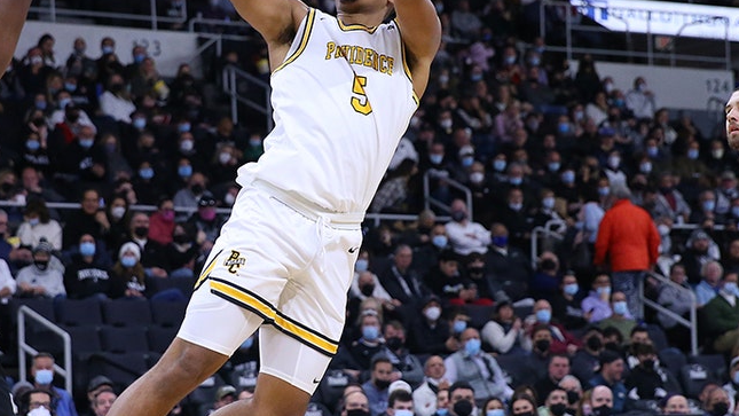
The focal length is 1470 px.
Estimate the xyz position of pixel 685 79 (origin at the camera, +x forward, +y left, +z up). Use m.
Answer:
(26.59, -5.72, 2.32)

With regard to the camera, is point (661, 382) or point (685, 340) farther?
point (685, 340)

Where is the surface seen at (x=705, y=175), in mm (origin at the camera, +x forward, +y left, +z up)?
(22835, -5197, 499)

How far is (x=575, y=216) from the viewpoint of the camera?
20.2 metres

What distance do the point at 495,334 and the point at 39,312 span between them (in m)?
4.93

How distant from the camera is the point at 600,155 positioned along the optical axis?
71.6 feet

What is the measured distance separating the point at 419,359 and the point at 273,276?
10.0 m

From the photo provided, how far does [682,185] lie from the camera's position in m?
22.4

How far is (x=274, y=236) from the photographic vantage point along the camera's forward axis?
5.63 meters

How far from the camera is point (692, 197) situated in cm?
2218

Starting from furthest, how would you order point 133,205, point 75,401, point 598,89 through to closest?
point 598,89 → point 133,205 → point 75,401

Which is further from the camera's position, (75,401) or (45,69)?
(45,69)

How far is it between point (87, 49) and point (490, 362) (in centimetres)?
902

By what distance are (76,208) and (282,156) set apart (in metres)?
11.0

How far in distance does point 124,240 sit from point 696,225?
9038 millimetres

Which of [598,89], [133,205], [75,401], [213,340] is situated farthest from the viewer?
[598,89]

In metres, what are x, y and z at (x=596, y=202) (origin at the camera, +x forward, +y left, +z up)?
(20.56, -3.16, 0.08)

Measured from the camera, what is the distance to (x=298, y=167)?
5.69m

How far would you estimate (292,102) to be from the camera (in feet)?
19.2

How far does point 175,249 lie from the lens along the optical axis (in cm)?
1586

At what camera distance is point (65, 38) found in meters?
21.1

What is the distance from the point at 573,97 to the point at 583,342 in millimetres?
7447

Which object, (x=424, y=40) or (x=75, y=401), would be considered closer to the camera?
(x=424, y=40)
